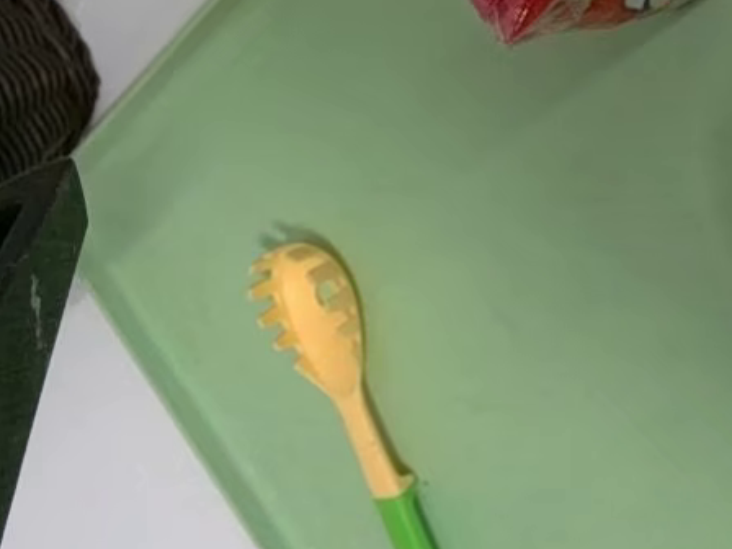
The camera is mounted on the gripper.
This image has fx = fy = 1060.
Prompt: Need depth of point (437, 288) from the camera. I need it in millimetres. Return JSON.
Response: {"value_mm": 356}

Prompt: Given point (237, 8) and point (631, 152), return the one closer to the camera. Return JSON.
Response: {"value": "point (631, 152)"}

Prompt: Camera distance of point (706, 190) in millimetres? Return JSON.
Response: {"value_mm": 291}

Prompt: Point (417, 49) or point (446, 504), farther from camera? Return JSON.
Response: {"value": "point (446, 504)"}

Prompt: Camera-to-point (294, 95) range in millimetres? Return JSON.
Response: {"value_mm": 363}

